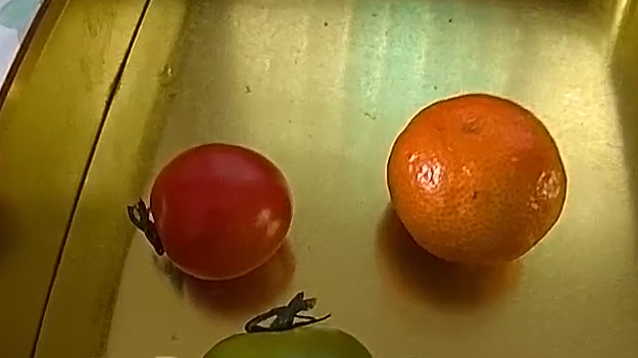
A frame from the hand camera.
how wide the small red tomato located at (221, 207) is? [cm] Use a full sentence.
The physical width of the small red tomato located at (221, 207) comes out to 3.1 cm.
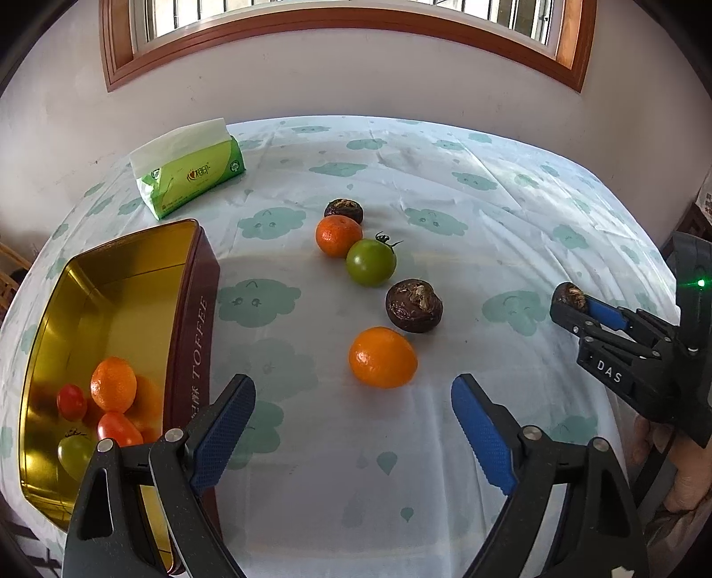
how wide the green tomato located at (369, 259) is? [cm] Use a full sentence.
The physical width of the green tomato located at (369, 259) comes out to 3.5 cm.
